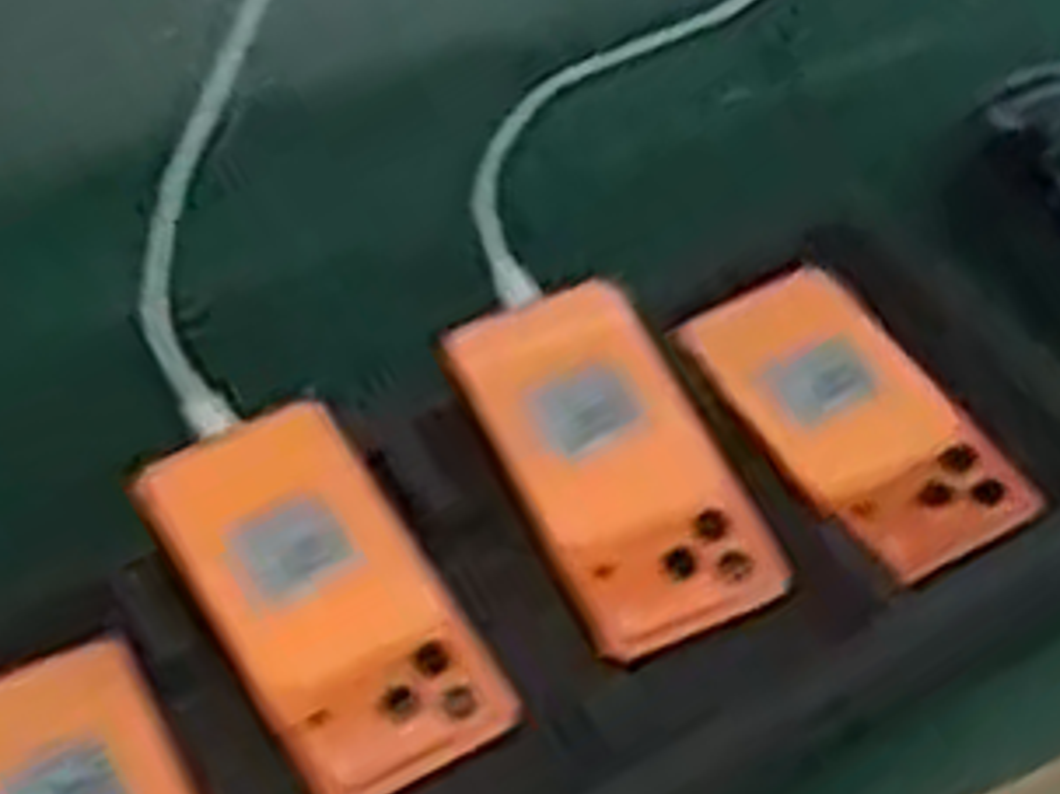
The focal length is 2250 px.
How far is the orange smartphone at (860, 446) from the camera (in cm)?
91.1
